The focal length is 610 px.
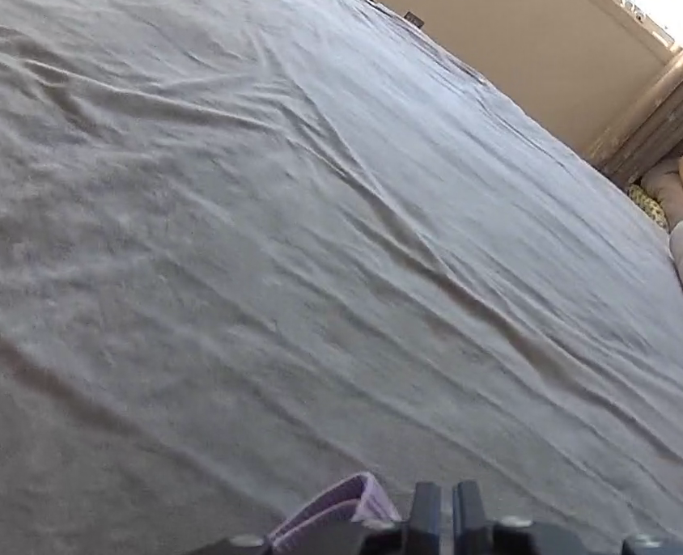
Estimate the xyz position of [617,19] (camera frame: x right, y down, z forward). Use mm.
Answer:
(1067, -1092, 2124)

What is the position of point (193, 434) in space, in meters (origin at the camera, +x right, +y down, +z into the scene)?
(-0.068, 0.068, 0.260)

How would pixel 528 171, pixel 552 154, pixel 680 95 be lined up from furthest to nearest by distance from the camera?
pixel 680 95
pixel 552 154
pixel 528 171

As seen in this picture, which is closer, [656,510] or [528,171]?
[656,510]

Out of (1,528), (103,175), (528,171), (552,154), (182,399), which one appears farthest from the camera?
(552,154)

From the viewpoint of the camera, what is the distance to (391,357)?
39.4 centimetres

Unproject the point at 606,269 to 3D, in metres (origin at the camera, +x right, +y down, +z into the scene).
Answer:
(0.391, -0.019, 0.842)

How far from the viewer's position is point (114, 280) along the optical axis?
1.000 feet

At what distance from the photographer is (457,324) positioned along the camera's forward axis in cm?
46.6

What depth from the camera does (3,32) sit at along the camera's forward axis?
41.1 cm

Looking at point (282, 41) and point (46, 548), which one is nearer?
point (46, 548)

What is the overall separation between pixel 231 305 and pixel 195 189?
10.6cm

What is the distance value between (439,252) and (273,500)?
1.073ft

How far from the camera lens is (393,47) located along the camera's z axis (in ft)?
3.695

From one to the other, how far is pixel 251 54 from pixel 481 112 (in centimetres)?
58.9

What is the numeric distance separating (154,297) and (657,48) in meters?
2.458

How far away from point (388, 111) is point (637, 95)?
190.4 cm

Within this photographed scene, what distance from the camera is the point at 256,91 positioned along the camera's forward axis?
579 millimetres

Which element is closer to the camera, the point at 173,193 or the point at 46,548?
the point at 46,548

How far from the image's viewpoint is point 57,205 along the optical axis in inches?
12.62

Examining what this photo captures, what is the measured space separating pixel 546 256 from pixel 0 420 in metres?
0.645

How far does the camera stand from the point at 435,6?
2.315 m

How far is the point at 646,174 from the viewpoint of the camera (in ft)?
7.277
